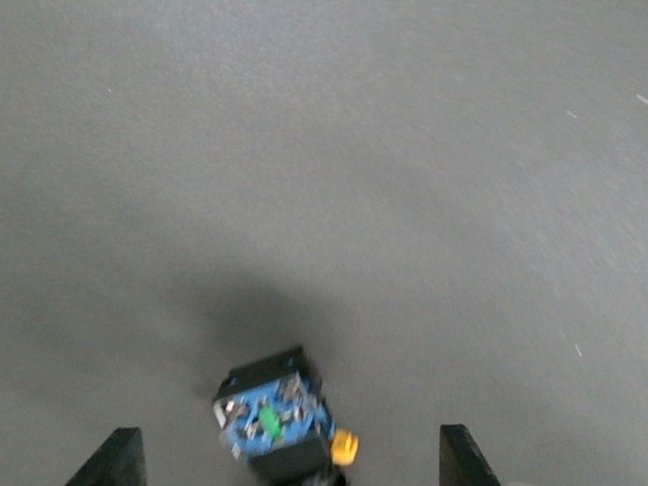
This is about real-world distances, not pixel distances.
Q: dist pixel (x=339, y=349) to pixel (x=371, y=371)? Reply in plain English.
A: Somewhere around 1.7 cm.
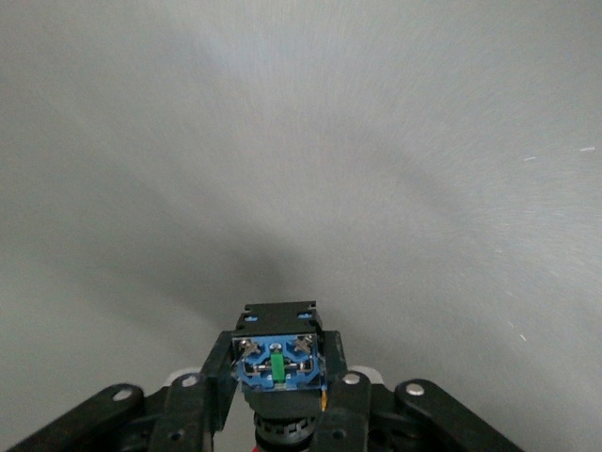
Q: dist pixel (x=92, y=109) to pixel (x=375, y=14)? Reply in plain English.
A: Somewhere around 14.5 cm.
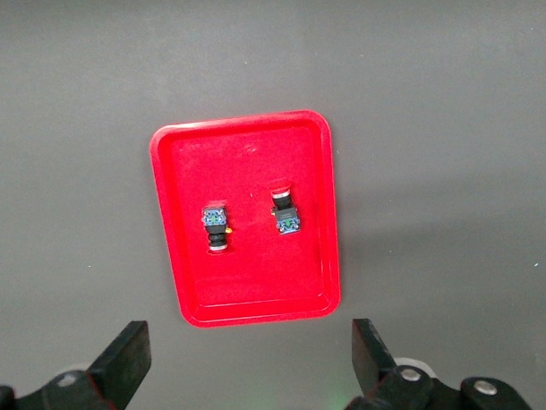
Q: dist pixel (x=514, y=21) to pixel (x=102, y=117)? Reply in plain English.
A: Somewhere around 61.4 cm.
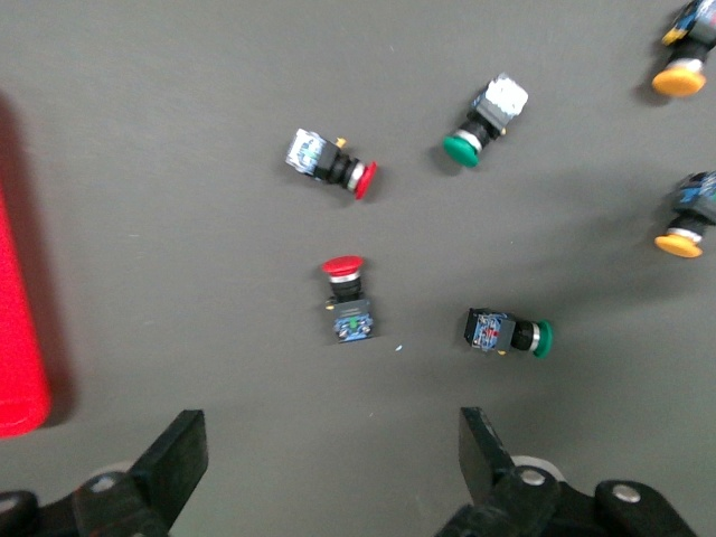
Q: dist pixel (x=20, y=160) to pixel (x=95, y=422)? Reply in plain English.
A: Somewhere around 26.5 cm.
